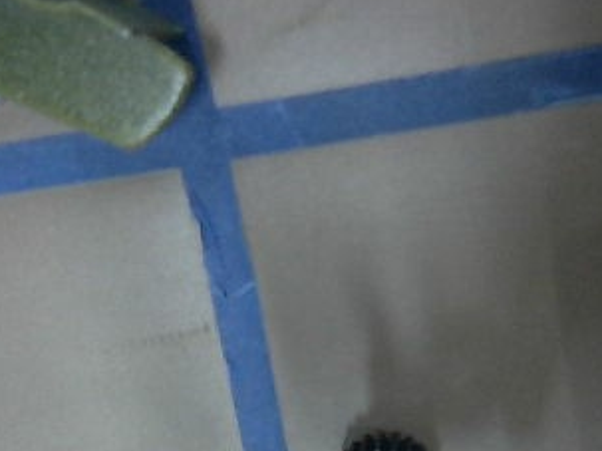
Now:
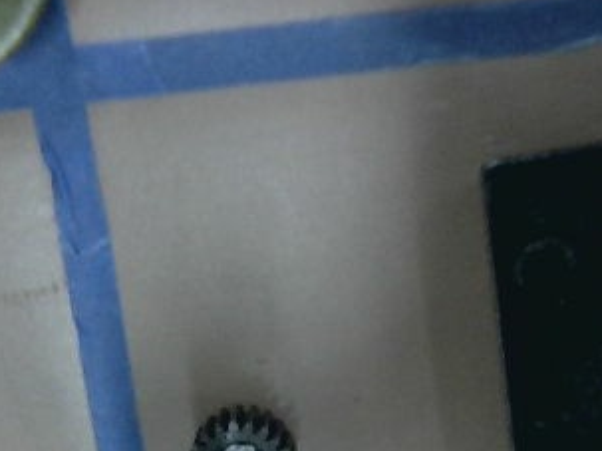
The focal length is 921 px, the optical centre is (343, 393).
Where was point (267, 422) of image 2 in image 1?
[409, 450]
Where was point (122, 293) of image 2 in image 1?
[268, 332]
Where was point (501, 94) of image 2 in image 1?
out of view
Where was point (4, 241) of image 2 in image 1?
[160, 289]
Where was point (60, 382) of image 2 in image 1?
[214, 415]
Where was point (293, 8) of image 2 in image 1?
[425, 58]
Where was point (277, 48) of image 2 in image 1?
[411, 97]
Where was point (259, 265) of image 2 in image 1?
[397, 303]
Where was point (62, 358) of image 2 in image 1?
[215, 393]
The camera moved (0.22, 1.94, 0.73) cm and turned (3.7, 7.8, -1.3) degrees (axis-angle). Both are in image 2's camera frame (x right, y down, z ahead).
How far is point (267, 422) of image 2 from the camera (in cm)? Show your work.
In image 1: (409, 450)
Lens distortion: small
Corrected for the turn = (409, 450) rotated by (-3.7, -7.8, 1.3) degrees = (281, 510)
Disparity in y = 510 - 422 = 88 px
Pixels from centre = 510 - 393 = 117 px
Depth = (focal length * move down - pixels from centre * move ahead) / disparity = (921 * 1.94 - 117 * 0.73) / 88 = (1786.74 - 85.41) / 88 = 1701.33 / 88 = 19.3 cm
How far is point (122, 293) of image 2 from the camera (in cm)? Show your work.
In image 1: (268, 332)
Lens distortion: small
Corrected for the turn = (268, 332) rotated by (-3.7, -7.8, 1.3) degrees = (141, 388)
Disparity in y = 388 - 293 = 95 px
Pixels from centre = 388 - 393 = -5 px
Depth = (focal length * move down - pixels from centre * move ahead) / disparity = (921 * 1.94 - (-5) * 0.73) / 95 = (1786.74 - (-3.65)) / 95 = 1790.39 / 95 = 18.8 cm
